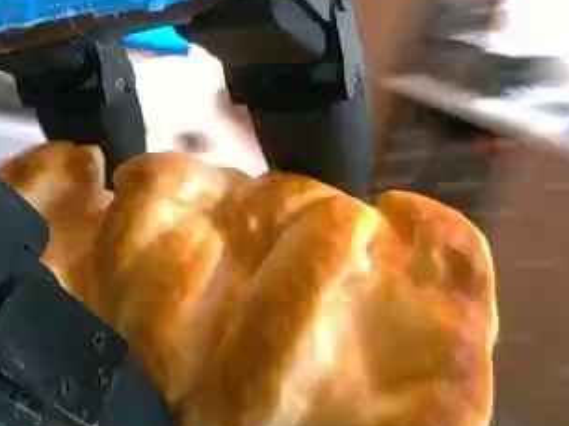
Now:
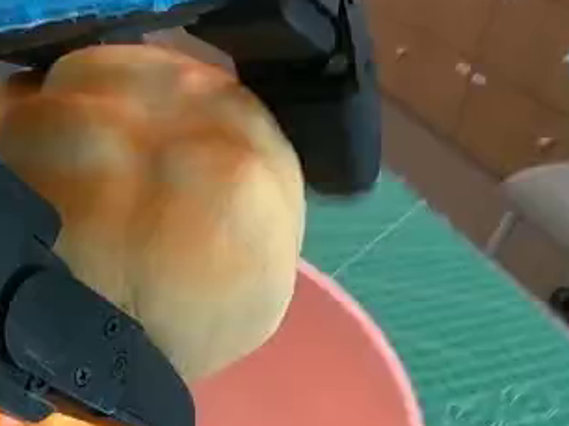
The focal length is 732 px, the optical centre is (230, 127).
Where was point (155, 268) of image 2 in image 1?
moved
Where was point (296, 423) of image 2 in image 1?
out of view
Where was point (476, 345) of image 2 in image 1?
out of view
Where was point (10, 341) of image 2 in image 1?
on the gripper
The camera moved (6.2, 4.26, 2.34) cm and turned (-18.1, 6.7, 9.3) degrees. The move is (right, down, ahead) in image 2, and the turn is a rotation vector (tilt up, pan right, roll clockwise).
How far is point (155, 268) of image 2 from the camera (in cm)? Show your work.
Match in image 1: it moved, so can't triangulate
Depth by eye ≈ 10.9 cm
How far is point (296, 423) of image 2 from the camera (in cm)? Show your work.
Match in image 1: out of view, so can't triangulate
Depth by eye ≈ 25.6 cm
